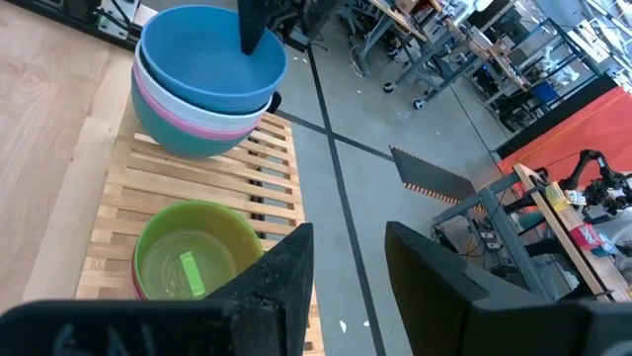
If the centre marker had to be moved to sit on the white bowl at (215,122), should the marker go right or left?
A: left B: right
A
If the left and right halves of the photo were swapped, would the part of the white bowl at (215,122) end up in the left half?
A: no B: yes
A
To set a cup down right next to the teal bowl at (185,144), which side of the image should it go on, right or left?
A: left B: right
A
